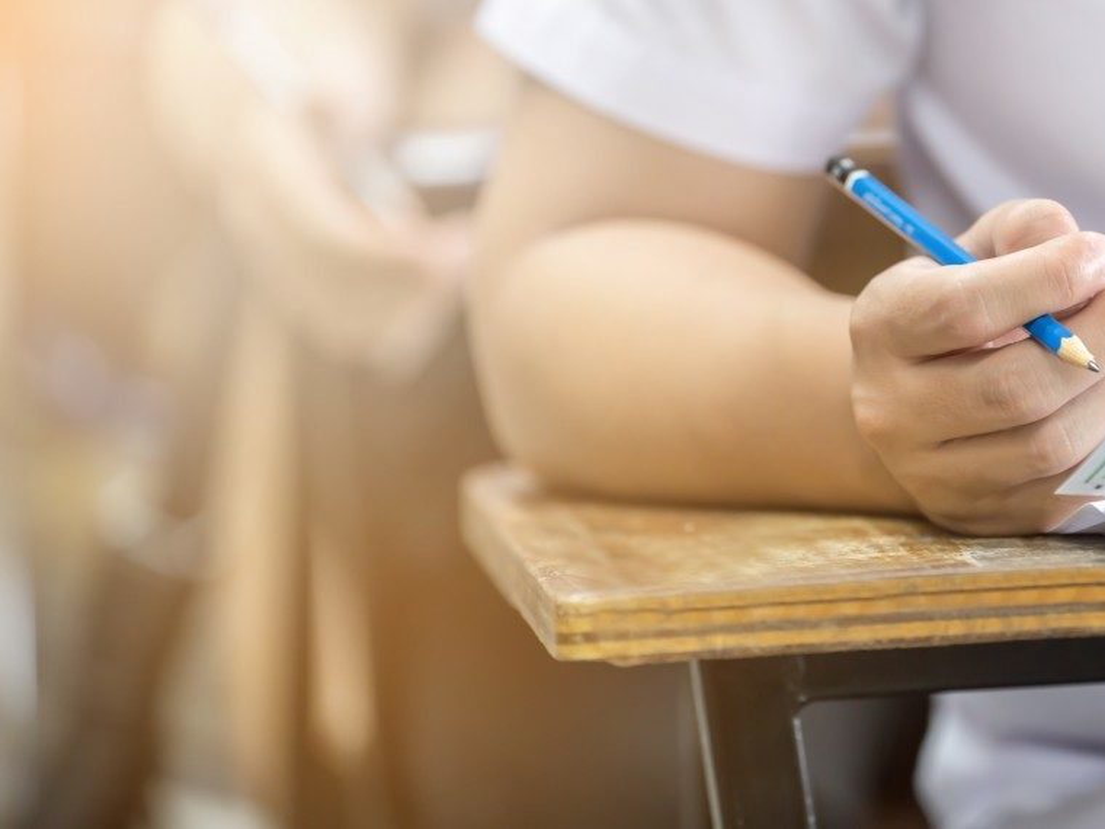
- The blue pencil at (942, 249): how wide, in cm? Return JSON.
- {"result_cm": 0.8}
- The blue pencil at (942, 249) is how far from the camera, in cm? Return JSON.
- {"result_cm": 74.3}
